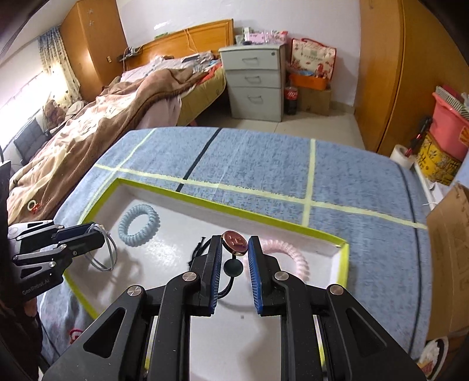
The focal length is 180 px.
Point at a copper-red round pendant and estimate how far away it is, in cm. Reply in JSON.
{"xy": [234, 242], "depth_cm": 11.6}
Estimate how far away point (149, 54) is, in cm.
136.3
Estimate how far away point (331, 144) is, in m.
0.24
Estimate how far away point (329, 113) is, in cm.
126.3
